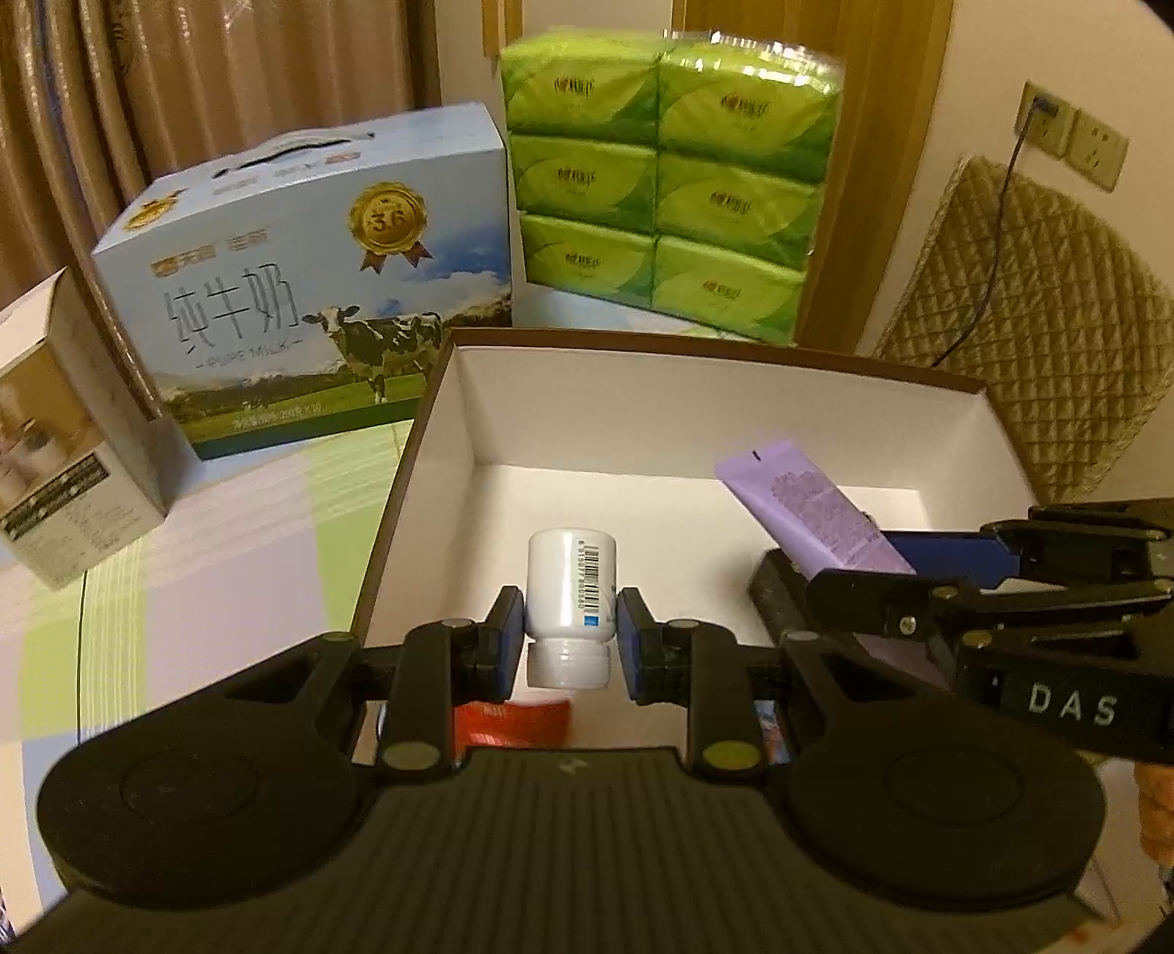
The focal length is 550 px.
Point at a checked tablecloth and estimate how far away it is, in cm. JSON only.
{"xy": [221, 558], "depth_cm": 32.0}
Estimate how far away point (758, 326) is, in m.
0.456
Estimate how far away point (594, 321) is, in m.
0.489
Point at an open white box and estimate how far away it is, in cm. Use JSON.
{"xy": [661, 412], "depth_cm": 32.4}
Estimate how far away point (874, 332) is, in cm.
85.0
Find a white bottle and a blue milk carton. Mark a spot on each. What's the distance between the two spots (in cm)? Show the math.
White bottle: pixel (571, 588), depth ≈ 14.4 cm
Blue milk carton: pixel (309, 294), depth ≈ 30.2 cm
Gap in the image plane ≈ 21.6 cm
Depth gap = 30.2 − 14.4 = 15.8 cm
Total distance = √(gap in the image plane² + depth gap²) = √(21.6² + 15.8²) = 26.8 cm
